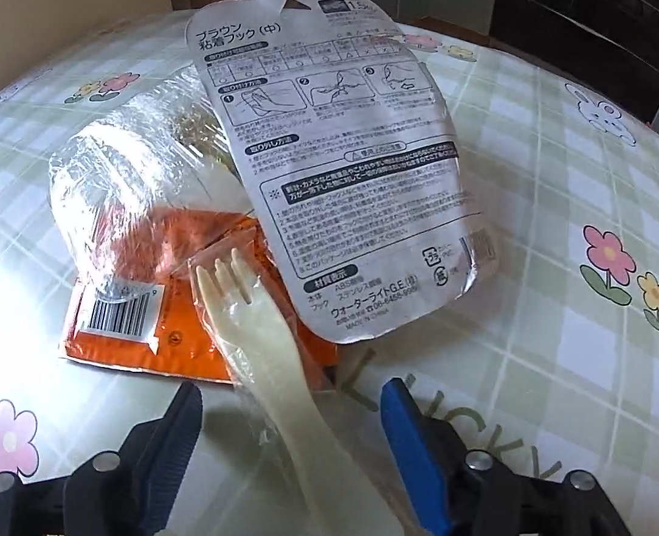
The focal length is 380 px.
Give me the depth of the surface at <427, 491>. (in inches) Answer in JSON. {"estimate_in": 2.9}
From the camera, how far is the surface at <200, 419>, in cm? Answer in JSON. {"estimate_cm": 11.2}
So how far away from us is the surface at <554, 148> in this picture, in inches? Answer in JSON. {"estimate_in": 9.0}
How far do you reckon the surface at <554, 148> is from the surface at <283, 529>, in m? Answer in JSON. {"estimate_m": 0.281}
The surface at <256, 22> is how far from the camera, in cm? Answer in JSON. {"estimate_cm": 15.0}
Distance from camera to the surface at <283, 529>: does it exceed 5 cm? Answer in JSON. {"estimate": true}
